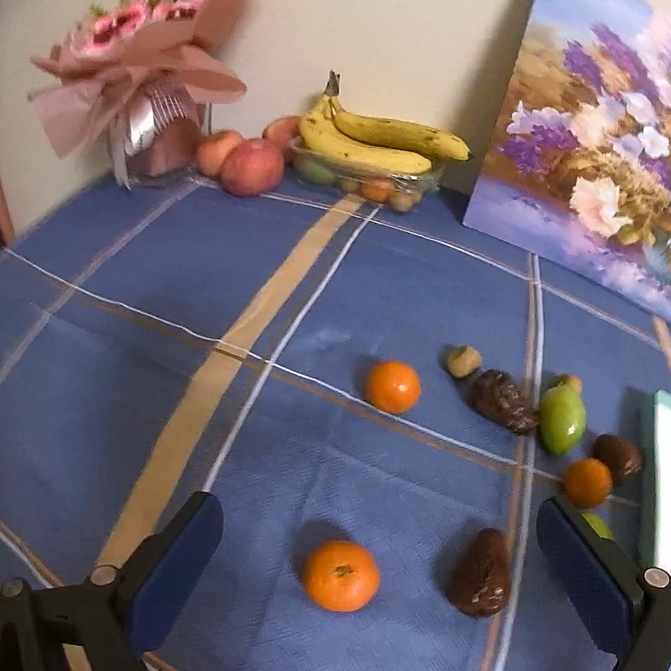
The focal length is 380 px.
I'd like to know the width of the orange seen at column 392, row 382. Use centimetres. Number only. 3.5
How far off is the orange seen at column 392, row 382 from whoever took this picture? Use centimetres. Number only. 23.5
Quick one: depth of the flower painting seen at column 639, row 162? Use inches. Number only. 11.9
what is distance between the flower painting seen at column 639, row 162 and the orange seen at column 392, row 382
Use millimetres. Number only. 395
